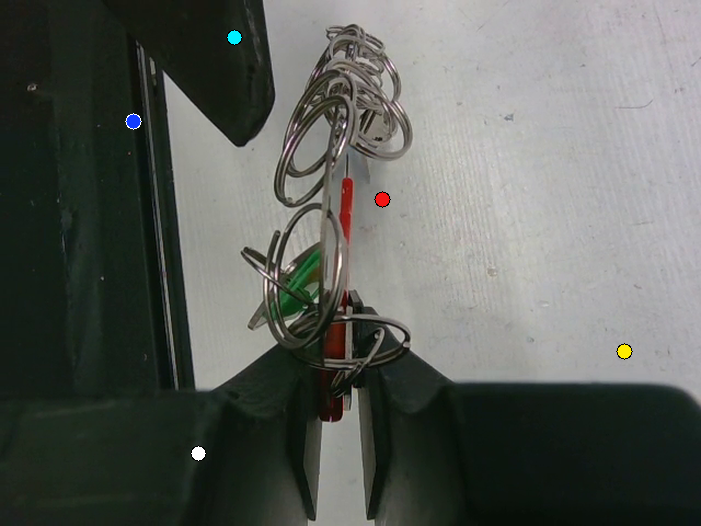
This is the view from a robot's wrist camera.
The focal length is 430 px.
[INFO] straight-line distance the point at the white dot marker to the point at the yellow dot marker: 26.0 centimeters.
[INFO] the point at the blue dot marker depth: 30.5 centimeters.
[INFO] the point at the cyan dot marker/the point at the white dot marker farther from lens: The point at the cyan dot marker.
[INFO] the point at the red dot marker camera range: 26.6 centimeters.
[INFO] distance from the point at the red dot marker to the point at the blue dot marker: 18.9 centimeters.
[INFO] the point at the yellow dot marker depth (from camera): 23.3 centimeters.
